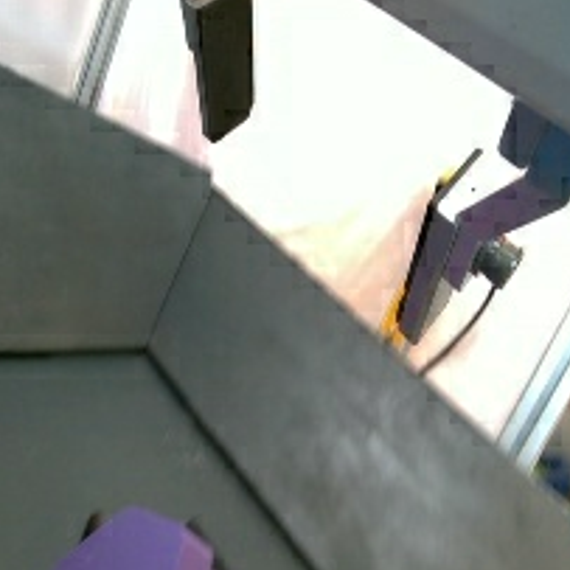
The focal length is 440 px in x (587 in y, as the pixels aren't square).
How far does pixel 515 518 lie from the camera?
42.0 cm

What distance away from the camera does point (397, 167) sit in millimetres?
613

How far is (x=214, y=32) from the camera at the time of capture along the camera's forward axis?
0.450ft

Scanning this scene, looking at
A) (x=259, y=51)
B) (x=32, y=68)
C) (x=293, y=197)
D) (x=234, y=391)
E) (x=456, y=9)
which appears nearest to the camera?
(x=456, y=9)

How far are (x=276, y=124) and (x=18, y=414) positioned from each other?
49.9cm

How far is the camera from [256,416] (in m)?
0.476

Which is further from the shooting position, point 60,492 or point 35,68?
point 35,68

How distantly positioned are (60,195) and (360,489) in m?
0.379

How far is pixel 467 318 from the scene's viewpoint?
572mm

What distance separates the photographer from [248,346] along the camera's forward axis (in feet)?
1.708

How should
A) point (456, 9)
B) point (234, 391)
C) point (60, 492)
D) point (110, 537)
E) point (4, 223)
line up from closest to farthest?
1. point (456, 9)
2. point (110, 537)
3. point (60, 492)
4. point (4, 223)
5. point (234, 391)

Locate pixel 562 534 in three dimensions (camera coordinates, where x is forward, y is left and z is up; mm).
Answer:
(411, -264, -178)

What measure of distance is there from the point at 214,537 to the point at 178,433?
0.104 meters

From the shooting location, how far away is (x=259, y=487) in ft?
1.436

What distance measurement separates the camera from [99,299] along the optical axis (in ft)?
1.561

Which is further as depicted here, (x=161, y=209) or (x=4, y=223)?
(x=161, y=209)

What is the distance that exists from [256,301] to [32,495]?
30.1 centimetres

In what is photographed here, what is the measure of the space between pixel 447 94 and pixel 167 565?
572 mm

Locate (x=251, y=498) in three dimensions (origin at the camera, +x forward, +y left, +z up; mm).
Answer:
(439, 34, -161)

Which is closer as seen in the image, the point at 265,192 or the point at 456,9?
the point at 456,9

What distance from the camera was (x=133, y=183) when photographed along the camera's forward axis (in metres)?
0.536

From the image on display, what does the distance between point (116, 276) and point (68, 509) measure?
22.7cm

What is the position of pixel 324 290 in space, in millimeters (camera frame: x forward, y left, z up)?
(561, -50, -5)
